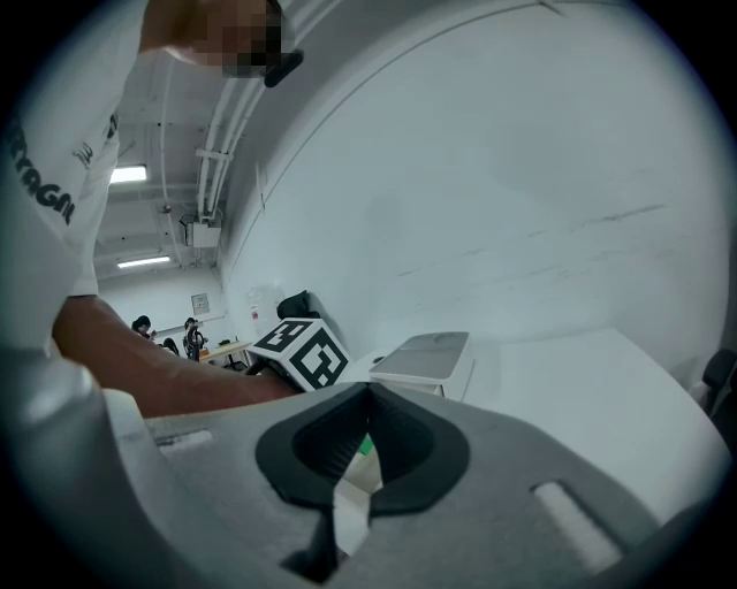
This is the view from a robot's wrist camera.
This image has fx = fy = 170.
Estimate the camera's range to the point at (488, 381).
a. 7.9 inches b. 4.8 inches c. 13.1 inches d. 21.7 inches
c. 13.1 inches
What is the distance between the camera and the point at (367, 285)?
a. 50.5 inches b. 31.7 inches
b. 31.7 inches
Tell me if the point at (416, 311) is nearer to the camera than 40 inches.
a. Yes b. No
a. Yes
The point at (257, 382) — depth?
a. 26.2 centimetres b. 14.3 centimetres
b. 14.3 centimetres
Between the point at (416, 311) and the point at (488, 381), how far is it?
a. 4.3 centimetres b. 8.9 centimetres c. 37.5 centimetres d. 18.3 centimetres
c. 37.5 centimetres
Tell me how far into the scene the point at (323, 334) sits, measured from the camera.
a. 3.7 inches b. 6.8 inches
b. 6.8 inches
